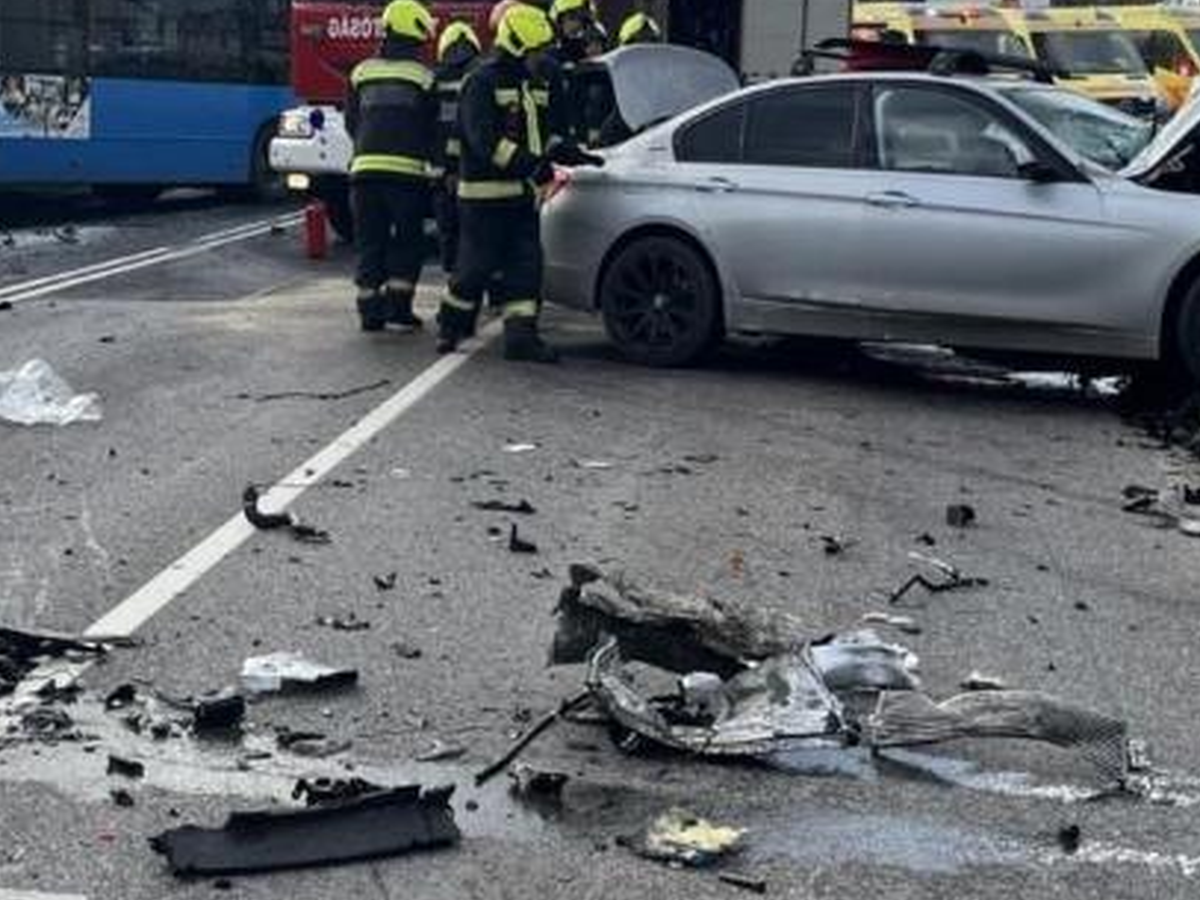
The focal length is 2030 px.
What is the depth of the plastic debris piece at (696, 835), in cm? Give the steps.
Endpoints: (644, 826), (740, 853)
Real span ~ 21.7 cm
Span in pixels = sqrt((740 - 644)**2 + (853 - 826)**2) = 100 px
Distance = focal length * real span / span in pixels = 2030 * 21.7 / 100 = 440.5 cm
